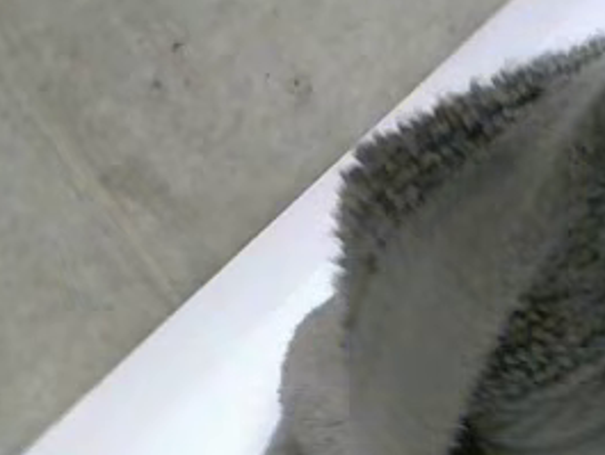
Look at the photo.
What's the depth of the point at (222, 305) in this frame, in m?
0.660 metres
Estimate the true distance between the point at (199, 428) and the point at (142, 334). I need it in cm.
20.8 centimetres
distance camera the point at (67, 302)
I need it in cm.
67.5 centimetres
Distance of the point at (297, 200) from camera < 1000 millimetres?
yes
